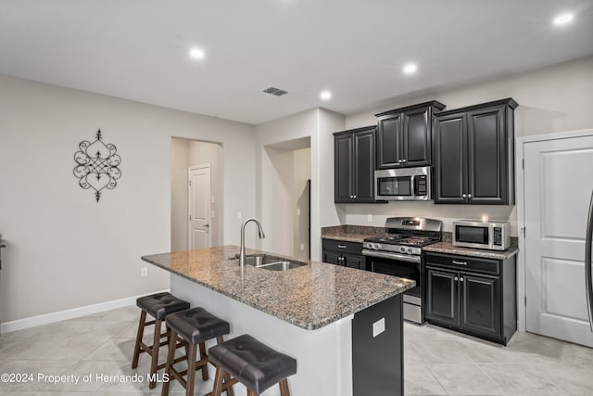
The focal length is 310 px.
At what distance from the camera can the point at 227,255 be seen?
9.60 feet

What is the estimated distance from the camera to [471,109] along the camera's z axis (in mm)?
3379

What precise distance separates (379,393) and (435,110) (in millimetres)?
3165

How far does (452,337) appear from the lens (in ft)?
10.5

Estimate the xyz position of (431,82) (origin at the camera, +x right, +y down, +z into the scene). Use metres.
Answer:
(1.58, -1.36, 3.63)

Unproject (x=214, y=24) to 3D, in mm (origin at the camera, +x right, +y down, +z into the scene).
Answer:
(-648, -1369, 2449)

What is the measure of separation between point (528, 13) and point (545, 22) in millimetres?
261

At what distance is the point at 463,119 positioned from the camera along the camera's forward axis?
3.44m

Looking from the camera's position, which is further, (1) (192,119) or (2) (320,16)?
(1) (192,119)

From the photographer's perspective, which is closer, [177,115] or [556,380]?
[556,380]

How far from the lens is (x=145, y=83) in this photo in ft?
12.0

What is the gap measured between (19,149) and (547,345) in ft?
19.3

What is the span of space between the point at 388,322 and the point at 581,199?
2.51 metres

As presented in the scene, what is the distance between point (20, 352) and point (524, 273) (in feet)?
16.7

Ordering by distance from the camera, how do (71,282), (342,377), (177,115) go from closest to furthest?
(342,377) < (71,282) < (177,115)

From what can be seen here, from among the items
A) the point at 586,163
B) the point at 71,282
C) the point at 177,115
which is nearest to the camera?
the point at 586,163

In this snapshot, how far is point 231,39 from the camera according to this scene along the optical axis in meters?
2.68

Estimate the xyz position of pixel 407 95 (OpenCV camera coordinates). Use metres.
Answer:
(1.47, -1.36, 4.12)

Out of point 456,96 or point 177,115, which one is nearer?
point 456,96

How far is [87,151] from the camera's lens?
3928 millimetres

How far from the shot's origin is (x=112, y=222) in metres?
4.12

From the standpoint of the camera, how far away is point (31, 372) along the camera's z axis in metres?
2.59

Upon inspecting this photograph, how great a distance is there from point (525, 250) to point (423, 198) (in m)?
1.15
